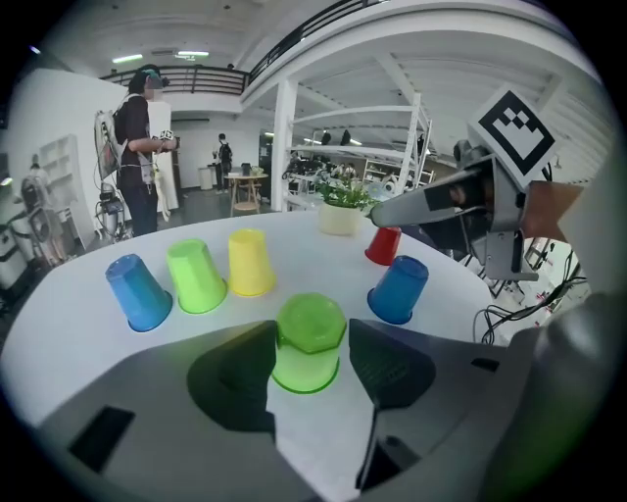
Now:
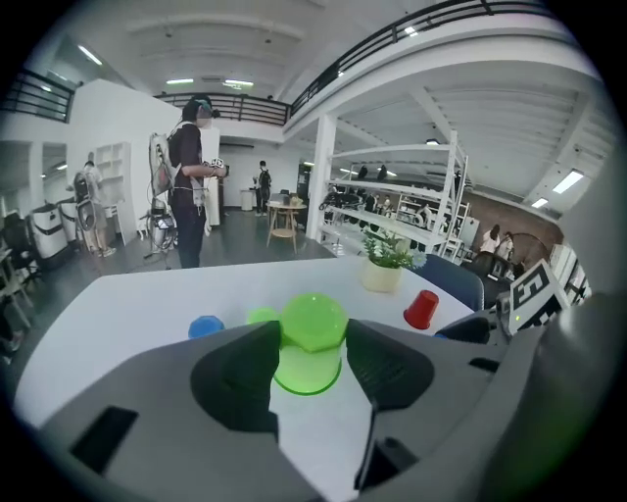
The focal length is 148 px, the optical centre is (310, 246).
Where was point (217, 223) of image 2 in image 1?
[175, 206]
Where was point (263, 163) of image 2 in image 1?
[222, 136]
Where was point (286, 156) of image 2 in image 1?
[245, 127]
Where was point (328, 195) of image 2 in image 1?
[291, 163]
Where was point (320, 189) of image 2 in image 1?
[282, 158]
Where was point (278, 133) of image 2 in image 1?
[235, 103]
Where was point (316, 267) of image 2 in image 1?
[271, 219]
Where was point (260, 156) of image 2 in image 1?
[216, 129]
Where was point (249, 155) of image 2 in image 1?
[204, 129]
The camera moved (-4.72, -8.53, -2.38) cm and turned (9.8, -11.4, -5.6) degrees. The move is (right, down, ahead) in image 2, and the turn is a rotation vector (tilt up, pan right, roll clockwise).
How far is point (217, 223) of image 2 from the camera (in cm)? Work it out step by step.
Same point in image 1: (175, 206)
Lens distortion: too large to triangulate
Estimated depth ≈ 293.2 cm
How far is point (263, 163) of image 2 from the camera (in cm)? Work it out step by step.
Same point in image 1: (222, 136)
Lens distortion: too large to triangulate
Estimated depth ≈ 487.3 cm
